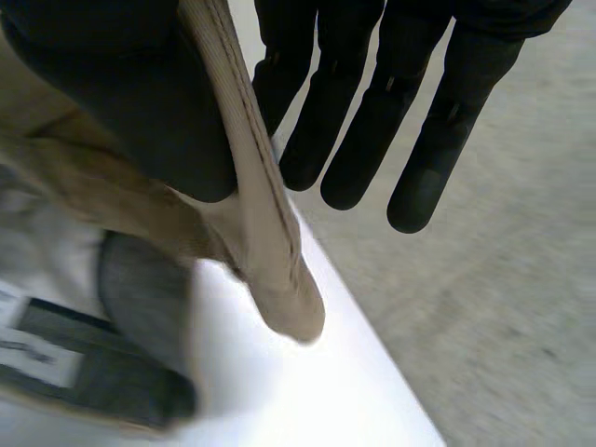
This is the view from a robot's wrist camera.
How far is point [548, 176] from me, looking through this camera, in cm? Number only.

47.7

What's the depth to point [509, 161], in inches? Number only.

19.9

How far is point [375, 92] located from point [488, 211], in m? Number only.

0.443

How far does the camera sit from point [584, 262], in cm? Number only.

43.6

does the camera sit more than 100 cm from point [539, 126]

no

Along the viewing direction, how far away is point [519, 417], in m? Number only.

0.431

